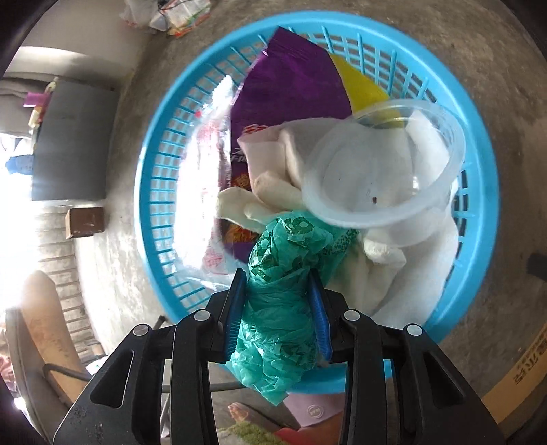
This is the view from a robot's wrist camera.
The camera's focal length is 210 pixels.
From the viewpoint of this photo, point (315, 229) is 0.11 metres away.
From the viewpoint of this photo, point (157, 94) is 0.50 metres away.
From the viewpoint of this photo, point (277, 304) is 0.11 metres away.
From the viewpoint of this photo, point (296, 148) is 0.11 metres away.
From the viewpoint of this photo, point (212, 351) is 0.06 metres away.
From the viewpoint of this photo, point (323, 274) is 0.12 metres away.
